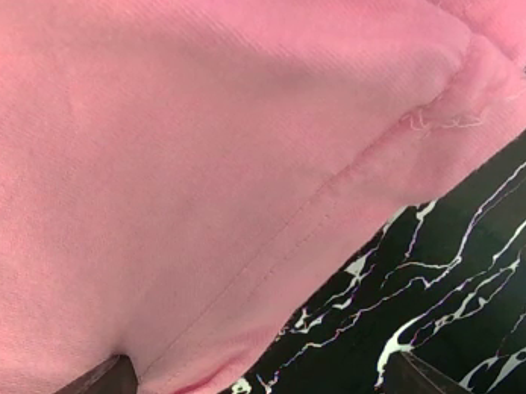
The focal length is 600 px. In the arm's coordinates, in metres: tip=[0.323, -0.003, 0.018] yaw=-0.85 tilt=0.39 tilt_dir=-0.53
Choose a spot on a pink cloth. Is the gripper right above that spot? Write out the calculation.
Pink cloth: at (68, 141)
Spot straight below the gripper: (244, 348)
Gap right in the image ≈ -0.030 m
Gap up in the image ≈ 0.065 m
Image right, in the arm's axes = (cos(yaw), sin(yaw)) = (cos(-0.85), sin(-0.85)) = (0.660, -0.751)
Image up, in the arm's axes = (-sin(yaw), cos(yaw)) = (0.751, 0.660)
Move = gap right × image right + gap up × image up = -0.030 × (0.660, -0.751) + 0.065 × (0.751, 0.660) = (0.029, 0.065) m
New position = tip + move = (0.323, -0.003) + (0.029, 0.065) = (0.352, 0.062) m
Distance to move = √(0.029² + 0.065²) = 0.071 m
Lined up (within 0.02 m)? 0.071 ≥ 0.02, so no
